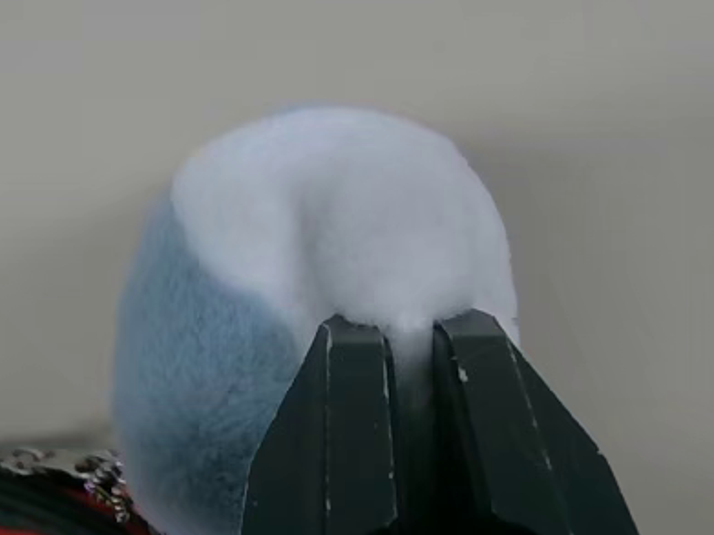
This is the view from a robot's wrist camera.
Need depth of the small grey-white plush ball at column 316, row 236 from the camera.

9.7 centimetres

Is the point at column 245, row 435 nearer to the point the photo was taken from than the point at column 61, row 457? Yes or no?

yes

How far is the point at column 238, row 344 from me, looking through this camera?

9.5 centimetres

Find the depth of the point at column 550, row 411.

7.2 centimetres

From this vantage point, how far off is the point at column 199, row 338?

9.7 centimetres

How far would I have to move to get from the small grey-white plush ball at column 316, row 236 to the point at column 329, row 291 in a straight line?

0.8 centimetres

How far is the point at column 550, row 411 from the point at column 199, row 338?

4.8 centimetres

